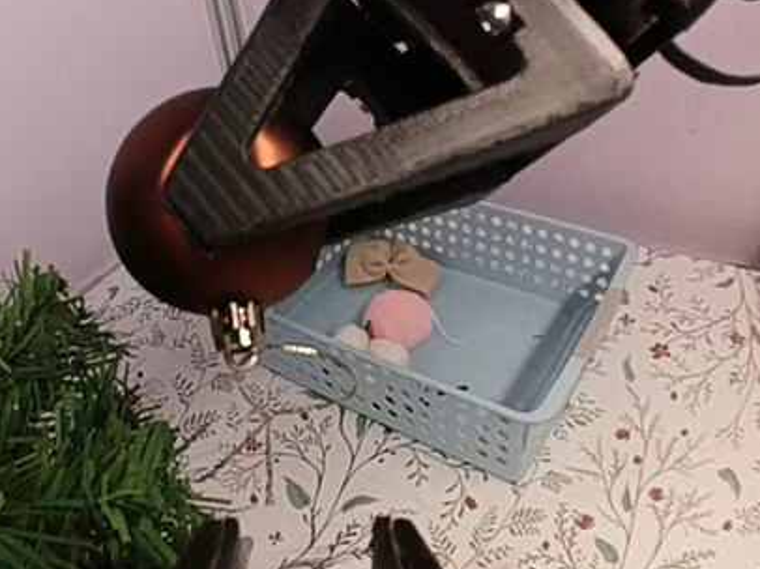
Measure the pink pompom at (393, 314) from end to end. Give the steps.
Actual size ≈ 5.4 cm
Edge pixels: (369, 307), (431, 326)
Size in pixels = √((431 − 369)² + (326 − 307)²) = 65 px
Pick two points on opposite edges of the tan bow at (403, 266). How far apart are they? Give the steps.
Actual size ≈ 9.3 cm
Edge pixels: (347, 260), (440, 271)
Size in pixels = √((440 − 347)² + (271 − 260)²) = 94 px
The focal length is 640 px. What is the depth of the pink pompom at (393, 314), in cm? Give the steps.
Depth = focal length × actual size ÷ size in pixels = 640 × 5.4 ÷ 65 = 53.2 cm
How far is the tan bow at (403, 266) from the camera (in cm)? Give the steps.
Depth = focal length × actual size ÷ size in pixels = 640 × 9.3 ÷ 94 = 63.3 cm
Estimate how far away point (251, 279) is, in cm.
12.1
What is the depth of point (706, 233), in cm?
60.2
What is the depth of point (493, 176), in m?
0.161
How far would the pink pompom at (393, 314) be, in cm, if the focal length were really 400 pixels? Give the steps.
Depth = focal length × actual size ÷ size in pixels = 400 × 5.4 ÷ 65 = 33.2 cm
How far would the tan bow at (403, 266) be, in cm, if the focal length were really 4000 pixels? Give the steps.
Depth = focal length × actual size ÷ size in pixels = 4000 × 9.3 ÷ 94 = 395.7 cm
